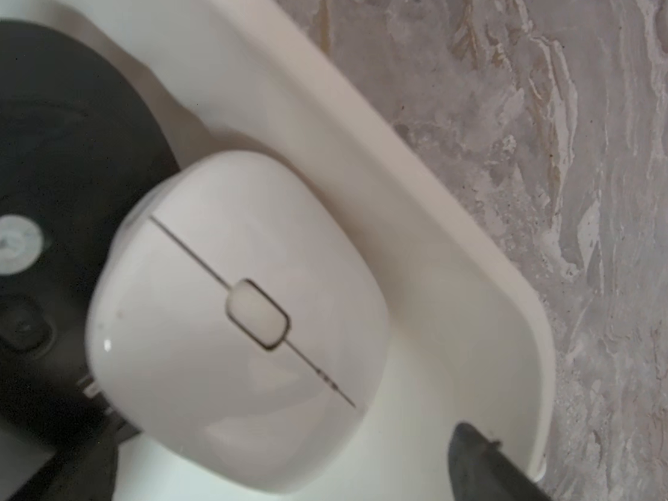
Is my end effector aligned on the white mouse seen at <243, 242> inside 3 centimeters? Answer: no
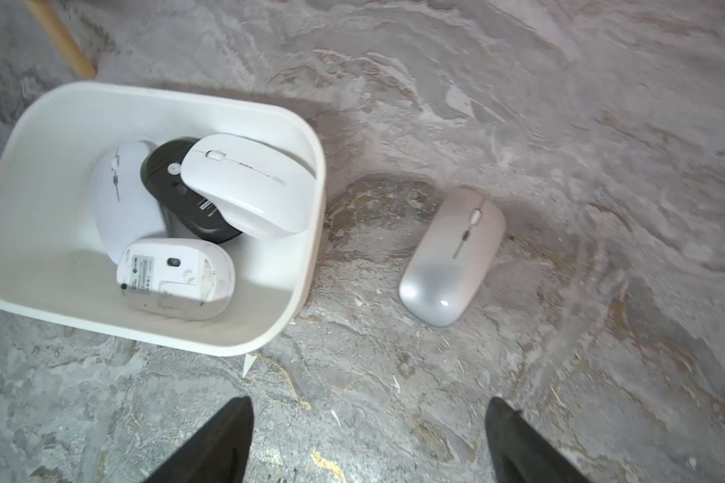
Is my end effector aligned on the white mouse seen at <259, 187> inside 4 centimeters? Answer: no
